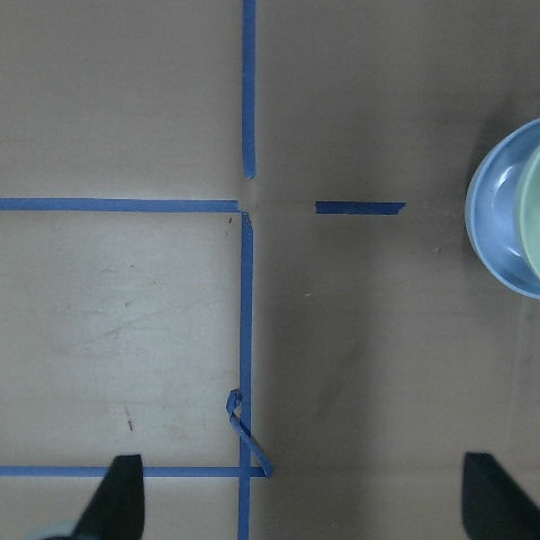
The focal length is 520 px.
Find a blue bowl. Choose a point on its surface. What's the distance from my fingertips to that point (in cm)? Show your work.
Where the fingertips would meet: pixel (305, 458), depth ≈ 16.0 cm
Blue bowl: pixel (493, 186), depth ≈ 41.6 cm
Ahead = object depth - fingertip depth = 41.6 - 16.0 = 25.6 cm
Right of the fingertips ≈ 16.9 cm
Down from the fingertips ≈ -12.5 cm
Total distance = √(ahead² + right² + down²) = √(25.6² + 16.9² + (-12.5)²) = 33.1 cm
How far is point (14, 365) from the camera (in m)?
0.45
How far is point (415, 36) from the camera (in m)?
0.41
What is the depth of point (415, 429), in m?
0.47
